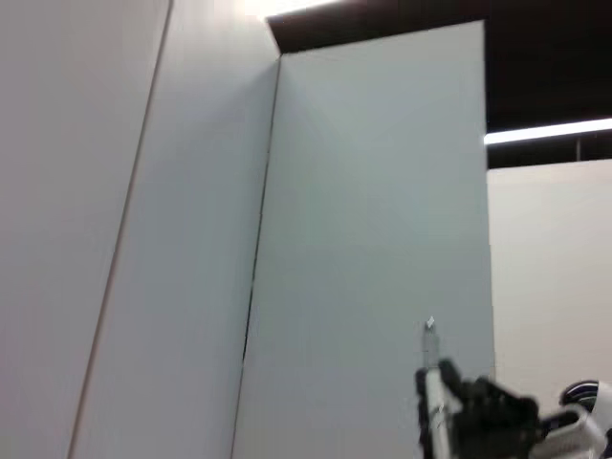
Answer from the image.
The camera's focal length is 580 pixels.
- Work out how far the spot at pixel (x=215, y=444) is from the camera's viewpoint. Use a full sentence.
- The photo places the spot at pixel (x=215, y=444) at a depth of 869 millimeters.
- Is the spot at pixel (x=595, y=94) more remote from the camera than the spot at pixel (x=229, y=322)? Write 1 for yes and 0 for no.
- 1
- Who is nearer to the camera, the spot at pixel (x=151, y=309) or the spot at pixel (x=382, y=65)? Use a full sentence.
- Of the spot at pixel (x=151, y=309) and the spot at pixel (x=382, y=65), the lower depth value goes to the spot at pixel (x=151, y=309).
- Report the point-to-point distance between the spot at pixel (x=215, y=444) and the spot at pixel (x=151, y=309). Use a full sentence.
- Taking depth into account, the spot at pixel (x=215, y=444) and the spot at pixel (x=151, y=309) are 281 millimeters apart.
- How far into the scene is the spot at pixel (x=141, y=257), counting from the camera? Use a full sentence.
- The camera sees the spot at pixel (x=141, y=257) at a depth of 684 millimeters.
- The spot at pixel (x=550, y=154): more than 3000 millimeters from the lens or not? Write 1 for yes and 0 for no.
- 1
